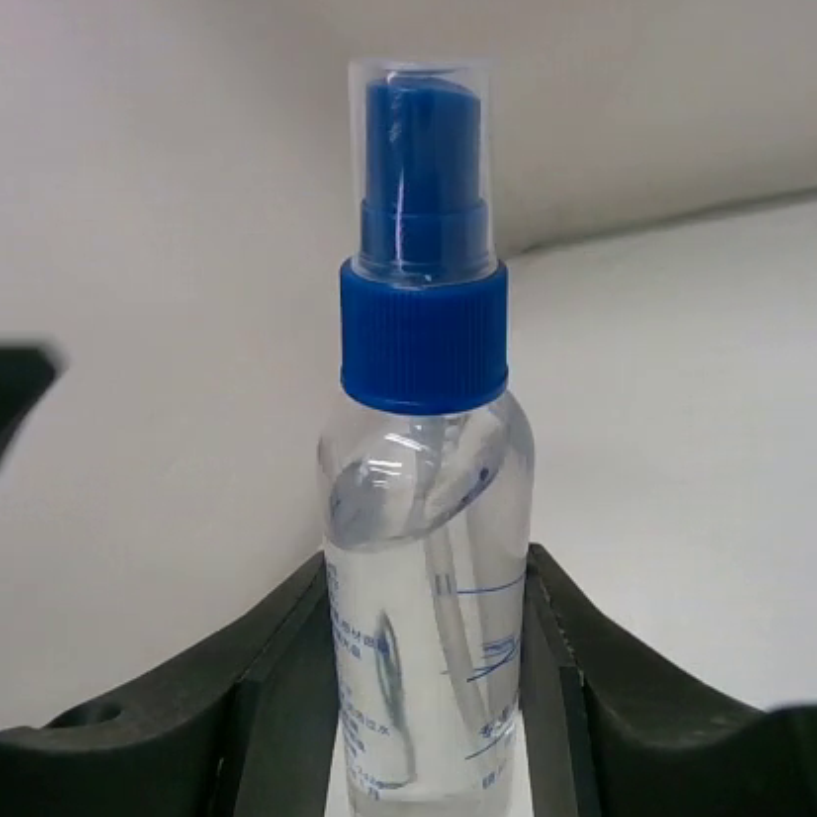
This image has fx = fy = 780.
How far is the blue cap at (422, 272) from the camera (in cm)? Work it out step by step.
True span ≈ 4.2 cm
Edge pixels: (418, 66), (426, 413)
Apparent span = √((426 − 418)² + (413 − 66)²) = 347 px
Depth = focal length × true span ÷ apparent span = 780 × 4.2 ÷ 347 = 9.4 cm
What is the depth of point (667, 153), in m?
0.682
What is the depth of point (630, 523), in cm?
55.5
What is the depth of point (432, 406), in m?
0.103
